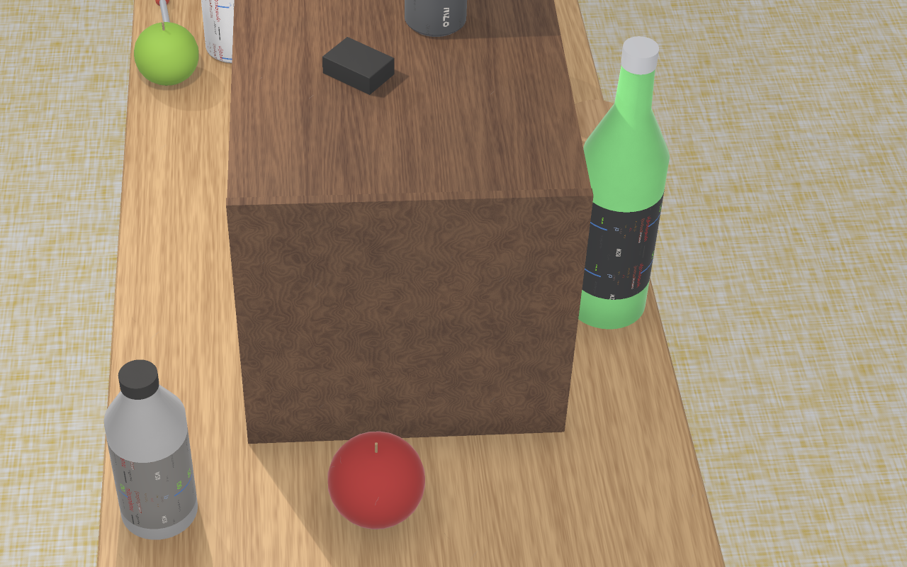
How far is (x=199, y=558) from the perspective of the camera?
1337 mm

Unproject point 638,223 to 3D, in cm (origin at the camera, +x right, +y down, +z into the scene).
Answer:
(16.4, -5.3, 144.1)

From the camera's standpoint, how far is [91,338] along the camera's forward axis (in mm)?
2434

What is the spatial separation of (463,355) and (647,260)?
8.89 inches

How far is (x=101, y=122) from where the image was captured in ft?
9.146

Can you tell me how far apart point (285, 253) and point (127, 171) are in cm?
46.5

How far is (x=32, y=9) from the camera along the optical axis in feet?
9.879

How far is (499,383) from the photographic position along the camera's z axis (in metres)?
1.392

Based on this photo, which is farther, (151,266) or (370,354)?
(151,266)

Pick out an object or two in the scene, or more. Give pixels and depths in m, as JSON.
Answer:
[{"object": "bottle", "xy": [150, 454], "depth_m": 1.271}]

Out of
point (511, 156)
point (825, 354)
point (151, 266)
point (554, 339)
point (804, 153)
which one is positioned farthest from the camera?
point (804, 153)

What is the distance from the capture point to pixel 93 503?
2.219 m

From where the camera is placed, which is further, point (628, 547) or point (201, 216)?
point (201, 216)

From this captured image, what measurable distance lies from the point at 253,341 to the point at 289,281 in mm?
75

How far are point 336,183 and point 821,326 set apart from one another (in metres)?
1.420

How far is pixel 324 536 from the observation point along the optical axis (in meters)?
1.357

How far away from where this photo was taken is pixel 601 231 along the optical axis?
1.451 metres

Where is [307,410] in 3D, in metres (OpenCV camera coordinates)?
(-0.126, 0.109, 1.398)
